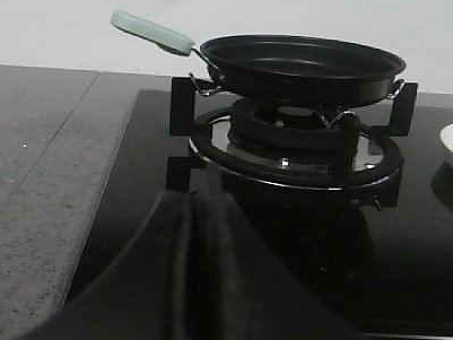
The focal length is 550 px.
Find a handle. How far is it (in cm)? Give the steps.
Pixel: (166, 38)
Edges: (111, 17), (193, 49)
Span in pixels = √((193 − 111)² + (49 − 17)²) = 88 px
Physical span ≈ 6.3 cm
Depth = focal length × physical span ÷ span in pixels = 550 × 6.3 ÷ 88 = 39.4 cm
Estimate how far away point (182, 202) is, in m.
0.113
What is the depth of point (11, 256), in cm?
30.5
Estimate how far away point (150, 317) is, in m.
0.067
